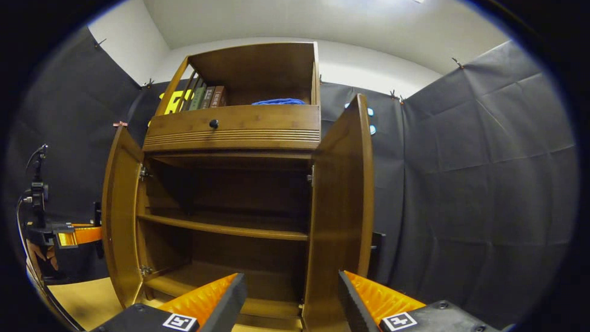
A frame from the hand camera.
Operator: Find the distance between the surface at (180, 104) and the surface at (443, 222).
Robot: Just about 52.4 in.
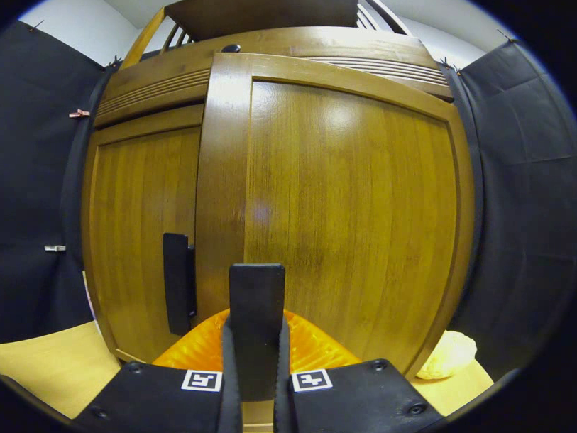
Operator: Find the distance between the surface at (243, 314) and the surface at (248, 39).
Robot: Just about 14.6 in.
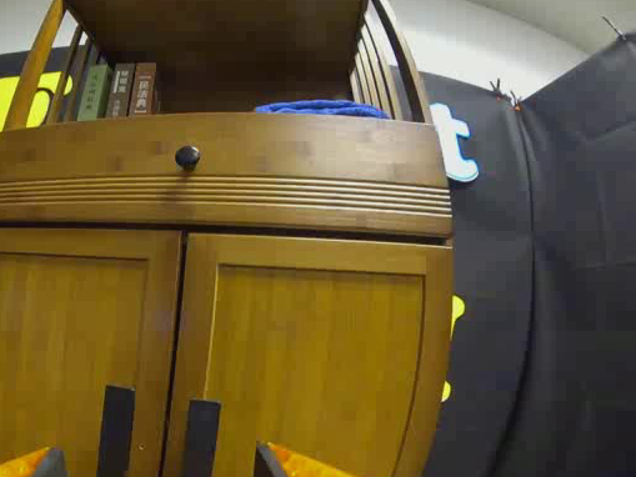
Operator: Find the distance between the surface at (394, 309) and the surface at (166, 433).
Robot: Just about 10.5 in.
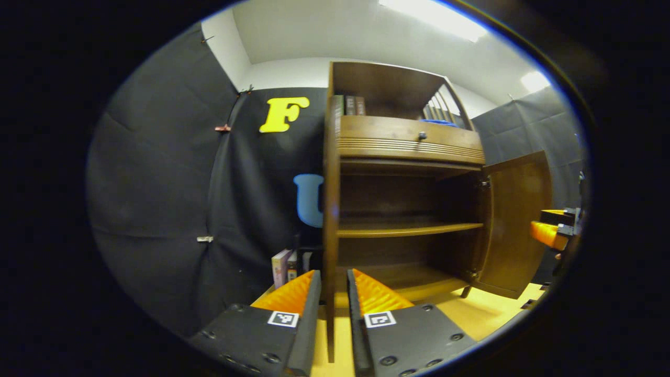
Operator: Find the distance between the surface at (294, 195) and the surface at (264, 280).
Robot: Just about 23.6 in.
